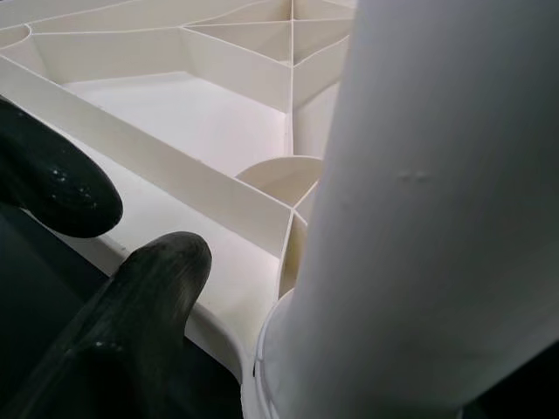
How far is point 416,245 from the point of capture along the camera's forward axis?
0.190 ft

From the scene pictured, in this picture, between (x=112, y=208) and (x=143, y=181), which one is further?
(x=143, y=181)

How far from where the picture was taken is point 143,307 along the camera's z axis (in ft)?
0.205

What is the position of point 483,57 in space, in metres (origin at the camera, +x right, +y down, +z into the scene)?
(0.025, -0.018, 0.043)

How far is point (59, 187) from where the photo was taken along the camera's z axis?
0.079 m

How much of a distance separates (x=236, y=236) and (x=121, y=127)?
67 mm

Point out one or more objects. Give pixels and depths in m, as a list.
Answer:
- leg (438, 219): 0.055 m

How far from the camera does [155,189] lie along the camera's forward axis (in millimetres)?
170

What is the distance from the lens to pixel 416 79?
48 mm

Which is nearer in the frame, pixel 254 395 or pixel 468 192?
pixel 468 192

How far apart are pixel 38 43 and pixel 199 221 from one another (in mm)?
140

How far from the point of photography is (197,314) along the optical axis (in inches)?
3.88

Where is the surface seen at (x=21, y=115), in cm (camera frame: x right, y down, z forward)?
(-6.5, -2.3, 8.8)

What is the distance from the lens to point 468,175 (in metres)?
0.051

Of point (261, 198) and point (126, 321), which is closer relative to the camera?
point (126, 321)

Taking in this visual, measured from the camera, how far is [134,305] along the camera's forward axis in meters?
0.062
